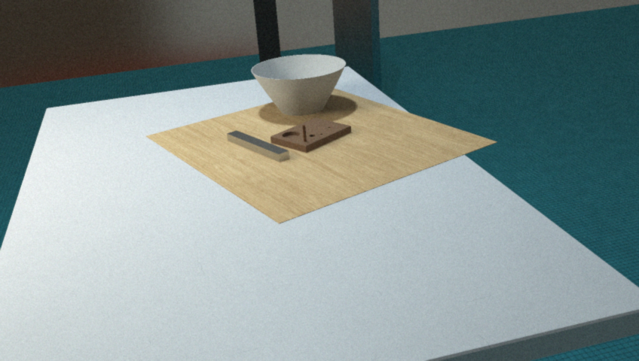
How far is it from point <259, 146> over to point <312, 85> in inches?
7 inches.
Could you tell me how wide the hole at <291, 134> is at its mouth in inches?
1 inch.
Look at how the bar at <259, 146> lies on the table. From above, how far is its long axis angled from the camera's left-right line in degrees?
50°.
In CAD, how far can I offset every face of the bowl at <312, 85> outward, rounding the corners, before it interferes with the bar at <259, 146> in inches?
4 inches.
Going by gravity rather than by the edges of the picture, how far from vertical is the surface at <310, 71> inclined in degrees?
30°.
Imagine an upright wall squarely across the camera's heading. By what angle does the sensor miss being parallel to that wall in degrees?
24°.
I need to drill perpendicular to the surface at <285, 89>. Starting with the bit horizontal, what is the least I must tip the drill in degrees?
29°.
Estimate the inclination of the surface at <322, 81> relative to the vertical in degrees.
27°.
